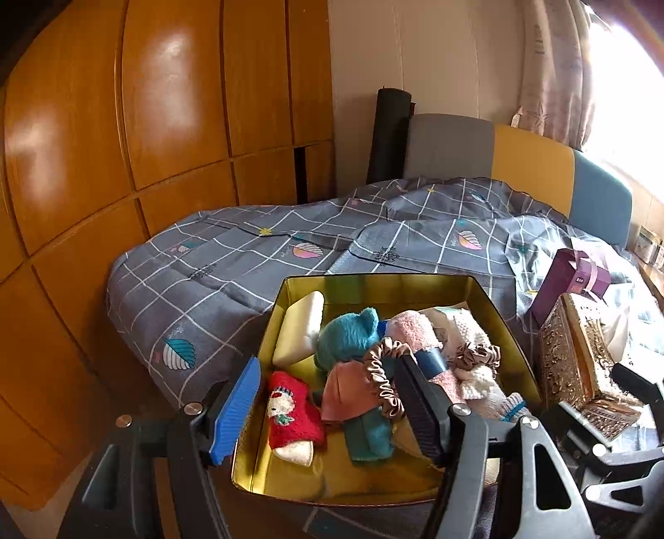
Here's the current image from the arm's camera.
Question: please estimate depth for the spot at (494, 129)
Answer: 71.5 centimeters

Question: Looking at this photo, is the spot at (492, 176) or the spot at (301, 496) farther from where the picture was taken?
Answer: the spot at (492, 176)

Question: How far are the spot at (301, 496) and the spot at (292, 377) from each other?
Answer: 12.2 centimeters

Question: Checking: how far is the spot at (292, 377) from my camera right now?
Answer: 24.8 centimeters

